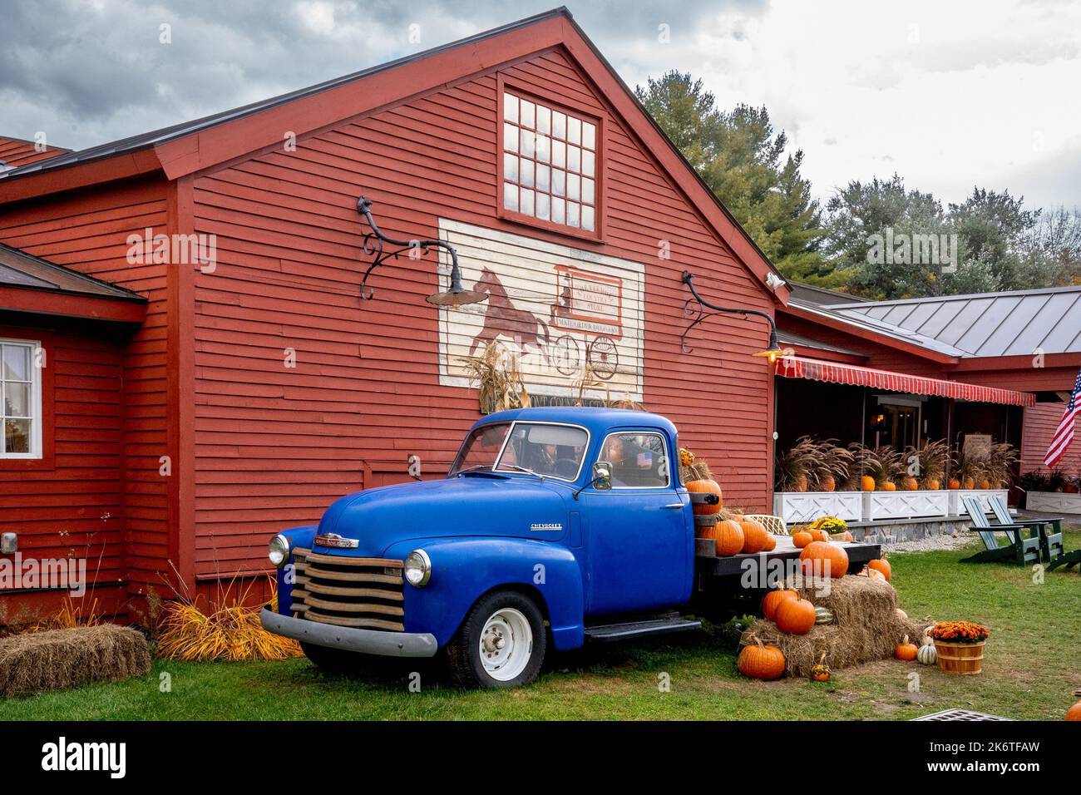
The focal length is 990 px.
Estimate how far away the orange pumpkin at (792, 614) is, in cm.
728.5
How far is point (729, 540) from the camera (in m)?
7.75
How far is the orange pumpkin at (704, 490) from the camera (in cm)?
811.7
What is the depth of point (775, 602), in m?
7.53
